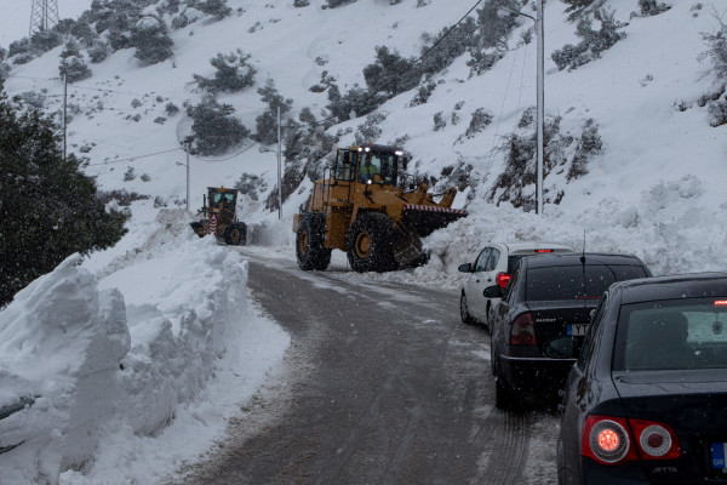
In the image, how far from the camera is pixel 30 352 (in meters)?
4.34

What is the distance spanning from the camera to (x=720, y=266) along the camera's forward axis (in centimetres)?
1252

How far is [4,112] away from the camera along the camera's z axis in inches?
752

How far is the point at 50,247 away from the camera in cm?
1778

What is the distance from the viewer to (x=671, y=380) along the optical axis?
9.81 ft

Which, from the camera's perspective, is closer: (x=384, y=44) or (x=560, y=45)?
(x=560, y=45)

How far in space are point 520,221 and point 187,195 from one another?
153ft

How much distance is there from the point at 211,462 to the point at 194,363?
164 centimetres

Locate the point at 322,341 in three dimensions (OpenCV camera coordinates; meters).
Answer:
(-0.59, 1.44, 10.62)

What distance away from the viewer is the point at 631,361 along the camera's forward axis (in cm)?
325

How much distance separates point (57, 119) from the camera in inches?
3140

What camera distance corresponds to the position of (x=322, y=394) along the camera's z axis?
745 centimetres

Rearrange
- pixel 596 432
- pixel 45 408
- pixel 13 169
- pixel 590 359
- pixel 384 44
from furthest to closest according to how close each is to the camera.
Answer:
pixel 384 44 → pixel 13 169 → pixel 45 408 → pixel 590 359 → pixel 596 432

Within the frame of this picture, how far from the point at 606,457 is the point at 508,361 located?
3.51 meters

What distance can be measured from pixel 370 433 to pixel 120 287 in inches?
401

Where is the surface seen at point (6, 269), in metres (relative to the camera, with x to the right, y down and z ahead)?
(-8.37, 0.64, 17.08)

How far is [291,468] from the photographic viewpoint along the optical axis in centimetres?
517

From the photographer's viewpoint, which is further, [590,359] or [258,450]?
[258,450]

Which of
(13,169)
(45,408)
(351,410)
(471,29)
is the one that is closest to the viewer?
(45,408)

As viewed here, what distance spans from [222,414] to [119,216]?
54.6 ft

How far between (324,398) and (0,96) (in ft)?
52.8

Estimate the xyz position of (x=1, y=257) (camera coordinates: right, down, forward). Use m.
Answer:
(-8.39, 0.35, 16.88)

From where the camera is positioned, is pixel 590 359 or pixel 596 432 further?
pixel 590 359
